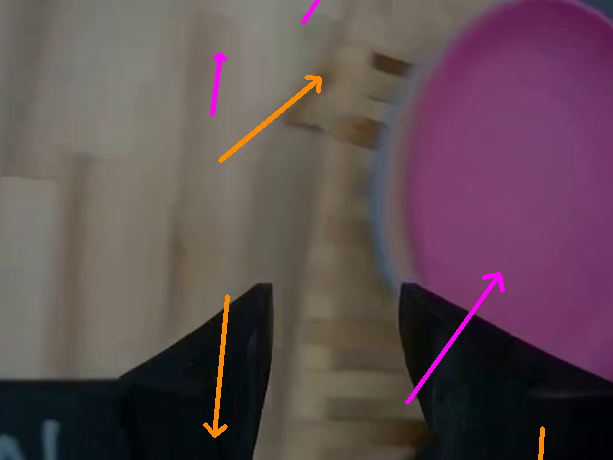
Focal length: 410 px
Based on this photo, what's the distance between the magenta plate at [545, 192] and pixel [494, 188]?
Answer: ~3.3 cm
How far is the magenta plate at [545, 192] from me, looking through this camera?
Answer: ~20.1 cm
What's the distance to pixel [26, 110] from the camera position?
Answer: ~32.5 cm
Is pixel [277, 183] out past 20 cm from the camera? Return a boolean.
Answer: true
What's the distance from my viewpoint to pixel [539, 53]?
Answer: ~19.4 cm
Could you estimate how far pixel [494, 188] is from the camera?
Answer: ~18.8 cm
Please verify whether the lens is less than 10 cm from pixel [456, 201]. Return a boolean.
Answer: false
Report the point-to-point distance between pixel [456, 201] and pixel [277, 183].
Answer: ~22.6 cm
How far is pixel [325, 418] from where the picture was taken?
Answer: ~21.8 cm
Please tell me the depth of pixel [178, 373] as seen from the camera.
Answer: ~6.1 cm
